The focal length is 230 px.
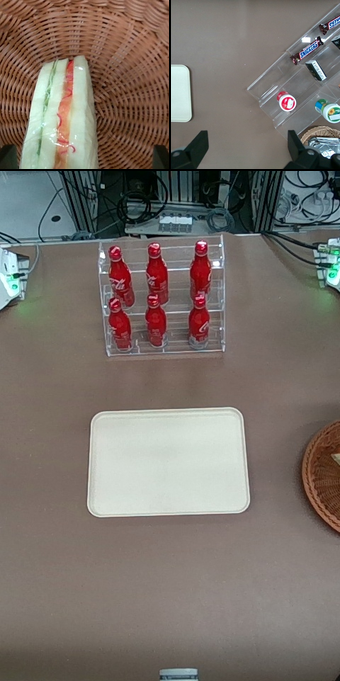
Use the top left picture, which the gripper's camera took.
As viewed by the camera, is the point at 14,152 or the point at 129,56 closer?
the point at 14,152

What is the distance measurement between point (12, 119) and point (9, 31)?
9.8 cm

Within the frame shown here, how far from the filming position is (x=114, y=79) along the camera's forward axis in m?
0.236

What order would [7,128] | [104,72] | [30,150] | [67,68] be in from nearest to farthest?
[30,150] → [67,68] → [104,72] → [7,128]

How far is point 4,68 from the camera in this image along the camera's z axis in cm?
25.7

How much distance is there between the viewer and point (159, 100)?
23.0cm

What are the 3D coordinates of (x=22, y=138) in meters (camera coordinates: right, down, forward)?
(-0.070, 0.061, 0.272)

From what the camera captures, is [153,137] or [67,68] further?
[153,137]

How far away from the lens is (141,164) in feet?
0.830

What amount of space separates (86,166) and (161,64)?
121 millimetres

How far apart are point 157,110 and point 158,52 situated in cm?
5.9

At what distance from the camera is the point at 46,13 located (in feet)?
0.780

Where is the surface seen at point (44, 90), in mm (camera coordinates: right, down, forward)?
(-35, 5, 210)

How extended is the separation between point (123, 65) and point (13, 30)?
0.398 feet

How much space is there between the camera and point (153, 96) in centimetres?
23.0

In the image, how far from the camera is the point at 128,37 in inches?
8.79

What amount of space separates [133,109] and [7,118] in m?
0.142

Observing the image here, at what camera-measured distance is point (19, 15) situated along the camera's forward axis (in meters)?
0.237

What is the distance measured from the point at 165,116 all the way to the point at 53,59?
131mm

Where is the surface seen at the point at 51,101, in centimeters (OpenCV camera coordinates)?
(-2.8, 1.4, 20.1)

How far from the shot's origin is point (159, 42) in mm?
222

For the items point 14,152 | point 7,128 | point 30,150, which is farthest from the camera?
point 7,128
